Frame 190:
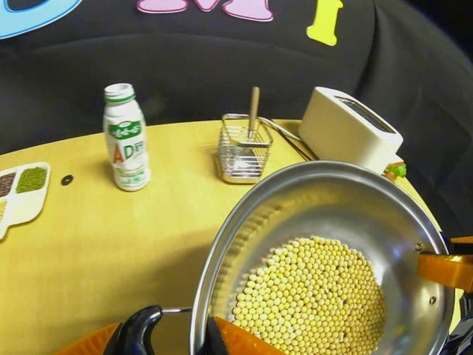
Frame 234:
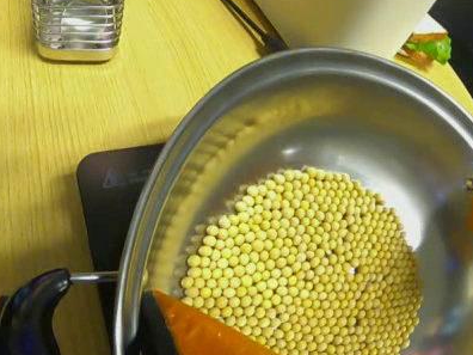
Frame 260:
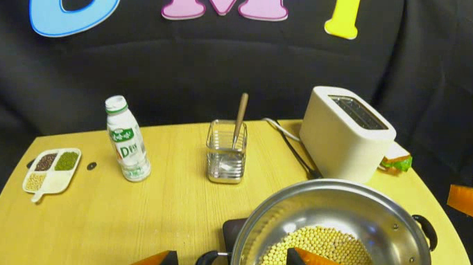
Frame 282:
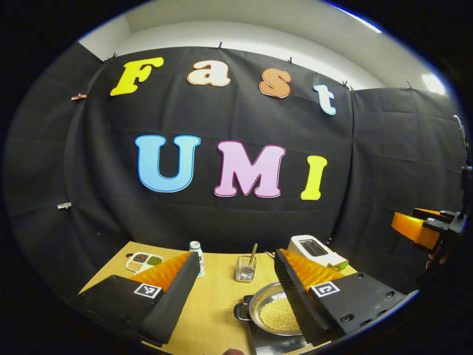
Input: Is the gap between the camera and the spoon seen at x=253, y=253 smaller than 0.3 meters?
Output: No
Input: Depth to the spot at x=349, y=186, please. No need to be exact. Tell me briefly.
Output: Estimated at 0.92 meters.
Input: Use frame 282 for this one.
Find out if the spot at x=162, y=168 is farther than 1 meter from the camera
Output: No
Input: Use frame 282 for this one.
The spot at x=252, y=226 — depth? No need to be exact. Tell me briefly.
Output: It's 0.82 meters away.
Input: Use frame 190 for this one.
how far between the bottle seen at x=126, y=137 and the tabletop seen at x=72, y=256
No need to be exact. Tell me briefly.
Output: I'd say 0.22 meters.
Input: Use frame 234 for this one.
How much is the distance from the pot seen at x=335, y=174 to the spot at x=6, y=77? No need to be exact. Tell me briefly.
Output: They're about 0.28 meters apart.
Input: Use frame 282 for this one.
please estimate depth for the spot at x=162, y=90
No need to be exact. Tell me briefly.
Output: The camera is 0.67 meters from the spot at x=162, y=90.
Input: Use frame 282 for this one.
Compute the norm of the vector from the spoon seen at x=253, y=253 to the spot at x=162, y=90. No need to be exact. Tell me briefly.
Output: Best guess: 1.00 meters.
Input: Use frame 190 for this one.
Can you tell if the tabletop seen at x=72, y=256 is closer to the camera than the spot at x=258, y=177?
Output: Yes
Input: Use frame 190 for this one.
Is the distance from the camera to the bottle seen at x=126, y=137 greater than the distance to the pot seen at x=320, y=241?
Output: Yes
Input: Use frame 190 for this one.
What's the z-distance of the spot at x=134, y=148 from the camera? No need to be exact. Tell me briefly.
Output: Close to 0.33 meters.
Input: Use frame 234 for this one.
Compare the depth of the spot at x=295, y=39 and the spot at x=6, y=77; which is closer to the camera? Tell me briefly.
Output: The spot at x=6, y=77.
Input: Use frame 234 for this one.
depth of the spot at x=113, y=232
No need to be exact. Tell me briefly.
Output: I'd estimate 0.19 meters.
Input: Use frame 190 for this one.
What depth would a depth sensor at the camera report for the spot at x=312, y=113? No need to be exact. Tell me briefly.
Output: It's 0.56 meters away.
